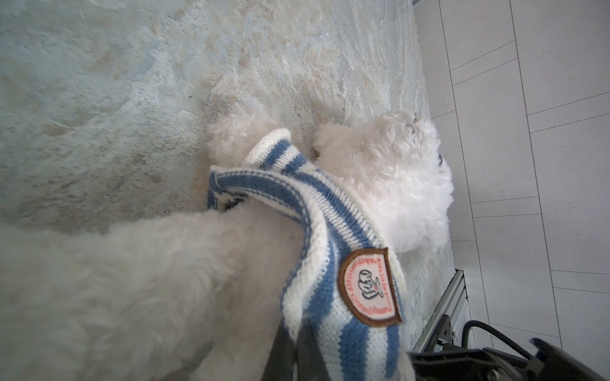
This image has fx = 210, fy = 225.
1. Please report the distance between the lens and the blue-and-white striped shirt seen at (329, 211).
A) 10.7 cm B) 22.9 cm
A)
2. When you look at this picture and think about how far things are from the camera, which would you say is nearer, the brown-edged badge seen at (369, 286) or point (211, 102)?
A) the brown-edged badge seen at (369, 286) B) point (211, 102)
A)
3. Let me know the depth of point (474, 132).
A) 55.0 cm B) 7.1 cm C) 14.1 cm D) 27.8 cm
A)
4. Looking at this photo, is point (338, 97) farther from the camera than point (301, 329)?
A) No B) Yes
B)
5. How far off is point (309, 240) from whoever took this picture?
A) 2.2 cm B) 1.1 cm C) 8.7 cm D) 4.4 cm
C)
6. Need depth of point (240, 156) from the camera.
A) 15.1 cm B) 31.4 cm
A)
